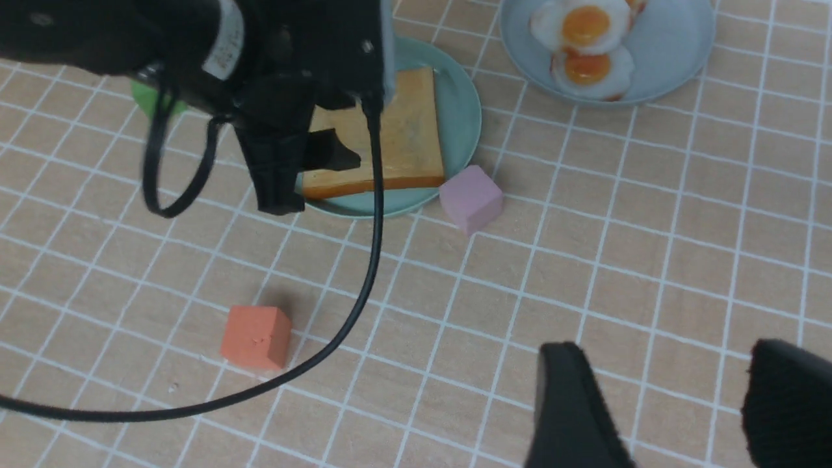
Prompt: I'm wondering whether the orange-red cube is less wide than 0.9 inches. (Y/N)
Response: N.

